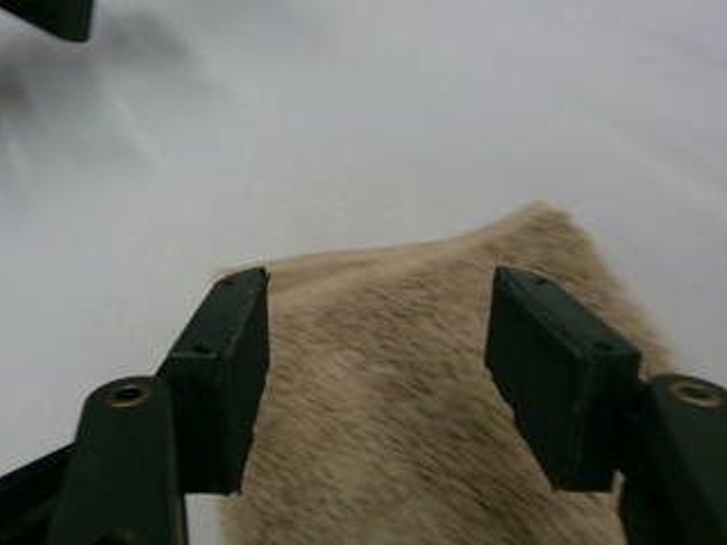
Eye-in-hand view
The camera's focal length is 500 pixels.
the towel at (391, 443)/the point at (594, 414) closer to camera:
point at (594, 414)
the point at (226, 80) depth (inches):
10.4
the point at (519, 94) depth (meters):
0.232
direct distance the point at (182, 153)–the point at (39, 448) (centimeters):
14.0
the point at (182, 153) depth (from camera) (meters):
0.232
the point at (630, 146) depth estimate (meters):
0.206
